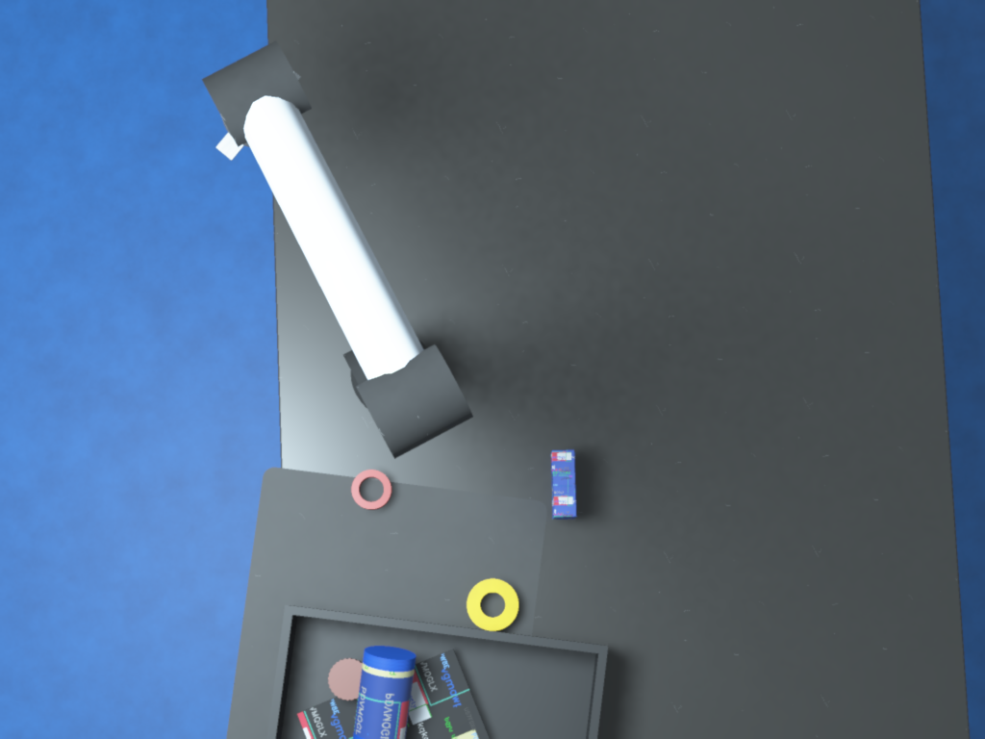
How far away does pixel (x=405, y=700) sit from the point where this was shot? Use a full sentence.
Relative to the camera, pixel (x=405, y=700) sits at a depth of 2.60 m.
Relative to the camera, is pixel (x=335, y=726) nearer than pixel (x=220, y=690)?
Yes.
Roughly how far is the cap at (x=345, y=678) from the box at (x=563, y=485) in the actual scene? Use a full sentence.
In the real scene, the cap at (x=345, y=678) and the box at (x=563, y=485) are separated by 0.36 m, point to point.
Please verify whether the lens is less than 2 m from the box at (x=563, y=485).
No.
What's the depth to pixel (x=304, y=694)? Use a full sentence.
The depth of pixel (x=304, y=694) is 2.69 m.
From the camera's point of view, is pixel (x=514, y=734) more than 4 m away?
No.
